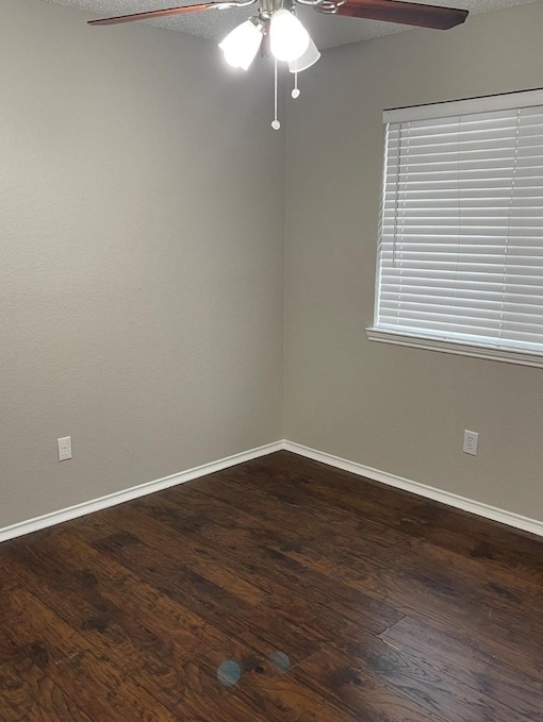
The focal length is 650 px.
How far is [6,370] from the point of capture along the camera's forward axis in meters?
2.90

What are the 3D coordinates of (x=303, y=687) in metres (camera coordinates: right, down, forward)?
(0.10, 1.04, 2.10)

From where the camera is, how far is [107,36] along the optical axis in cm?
300

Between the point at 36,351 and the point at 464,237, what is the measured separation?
6.94ft

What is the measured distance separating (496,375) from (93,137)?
222cm

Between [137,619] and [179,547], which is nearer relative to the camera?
[137,619]

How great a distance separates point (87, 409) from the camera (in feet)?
10.6

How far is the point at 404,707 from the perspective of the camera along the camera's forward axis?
2027mm

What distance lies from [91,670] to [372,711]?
913mm

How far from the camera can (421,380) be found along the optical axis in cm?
348

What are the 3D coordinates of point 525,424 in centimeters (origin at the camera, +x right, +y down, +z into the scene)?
(119, 30, 310)

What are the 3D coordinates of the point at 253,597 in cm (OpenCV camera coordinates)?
(-7, 93, 259)

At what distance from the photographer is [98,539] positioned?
3.02m

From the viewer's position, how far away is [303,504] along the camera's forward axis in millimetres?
3439

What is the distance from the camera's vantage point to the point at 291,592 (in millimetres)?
2624

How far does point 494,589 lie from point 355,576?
56 centimetres

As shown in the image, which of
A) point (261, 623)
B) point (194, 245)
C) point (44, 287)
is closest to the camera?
point (261, 623)

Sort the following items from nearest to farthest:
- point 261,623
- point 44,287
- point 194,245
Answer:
point 261,623 < point 44,287 < point 194,245

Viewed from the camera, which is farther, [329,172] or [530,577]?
[329,172]

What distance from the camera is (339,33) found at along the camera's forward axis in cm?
324

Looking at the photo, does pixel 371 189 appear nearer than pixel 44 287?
No

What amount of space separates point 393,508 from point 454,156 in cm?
179

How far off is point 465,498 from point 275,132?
2.31m
